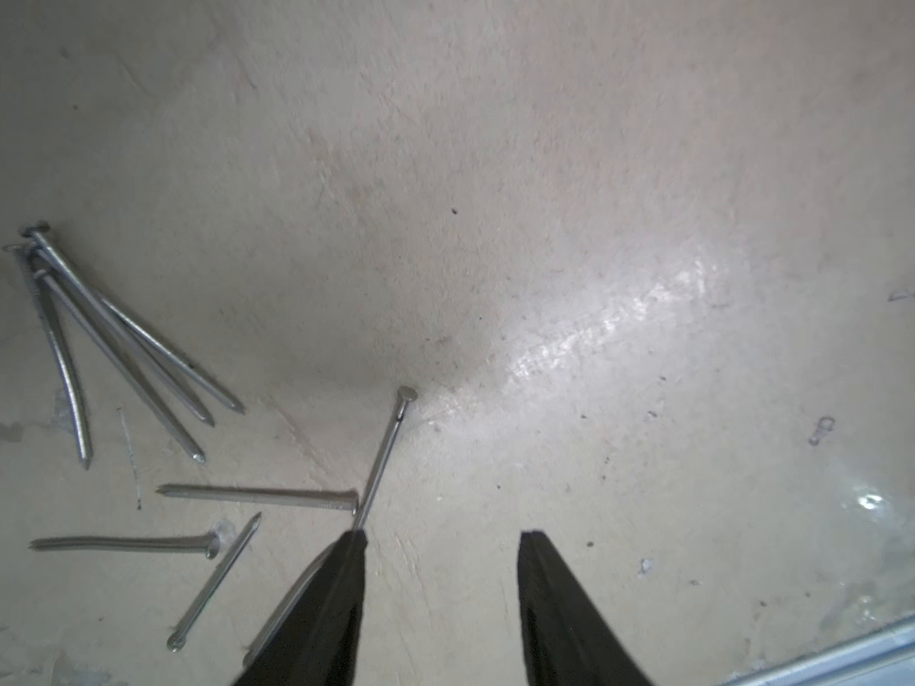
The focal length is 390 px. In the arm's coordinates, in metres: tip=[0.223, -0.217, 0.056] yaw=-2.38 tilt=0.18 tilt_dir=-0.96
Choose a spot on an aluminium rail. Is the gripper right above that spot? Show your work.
Aluminium rail: at (895, 641)
Where the gripper would land: (449, 446)
Error right in the image ≈ 0.199 m
Error up in the image ≈ -0.097 m
Image right, in the arm's axes = (cos(yaw), sin(yaw)) = (cos(-2.38), sin(-2.38)) = (-0.724, -0.690)
Image up, in the arm's axes = (-sin(yaw), cos(yaw)) = (0.690, -0.724)
Move = error right × image right + error up × image up = 0.199 × (-0.724, -0.690) + (-0.097) × (0.690, -0.724) = (-0.211, -0.067) m
Target = tip + move = (0.223, -0.217) + (-0.211, -0.067) = (0.012, -0.284) m
Length of the move = √((-0.211)² + (-0.067)²) = 0.221 m
Lined up (within 0.02 m)? 0.221 ≥ 0.02, so no
